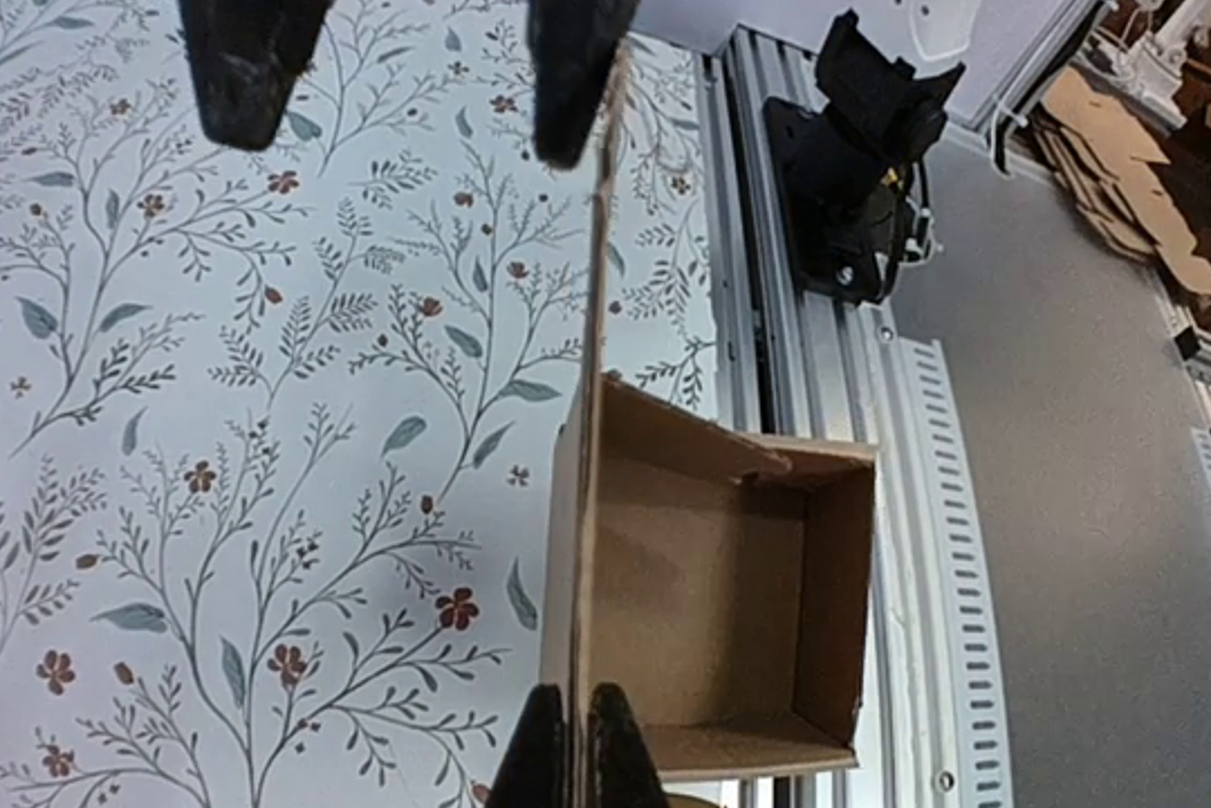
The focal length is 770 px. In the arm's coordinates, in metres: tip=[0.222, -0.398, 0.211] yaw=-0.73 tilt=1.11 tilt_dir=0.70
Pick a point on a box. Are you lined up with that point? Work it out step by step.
Box: at (723, 571)
Spot straight below the gripper: (418, 783)
Gap right in the image ≈ 0.090 m
Gap up in the image ≈ 0.072 m
Image right, in the arm's axes = (cos(yaw), sin(yaw)) = (cos(-0.73), sin(-0.73)) = (0.745, -0.667)
Image up, in the arm's axes = (-sin(yaw), cos(yaw)) = (0.667, 0.745)
Move = gap right × image right + gap up × image up = 0.090 × (0.745, -0.667) + 0.072 × (0.667, 0.745) = (0.115, -0.006) m
Goal = tip + move = (0.222, -0.398) + (0.115, -0.006) = (0.337, -0.404) m
Length of the move = √(0.115² + (-0.006)²) = 0.115 m
Lined up (within 0.02 m)? 0.115 ≥ 0.02, so no
